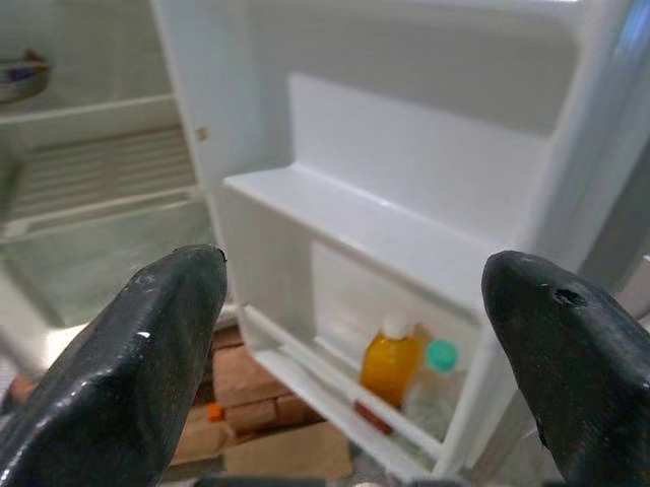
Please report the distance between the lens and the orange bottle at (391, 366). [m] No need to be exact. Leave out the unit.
0.46
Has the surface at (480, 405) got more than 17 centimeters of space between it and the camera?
Yes
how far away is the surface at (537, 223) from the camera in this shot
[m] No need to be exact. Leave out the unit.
0.24
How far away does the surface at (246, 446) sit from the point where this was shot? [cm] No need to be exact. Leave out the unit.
77
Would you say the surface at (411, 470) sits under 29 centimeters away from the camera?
No
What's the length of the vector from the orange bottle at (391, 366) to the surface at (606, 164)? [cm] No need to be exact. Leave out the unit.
30
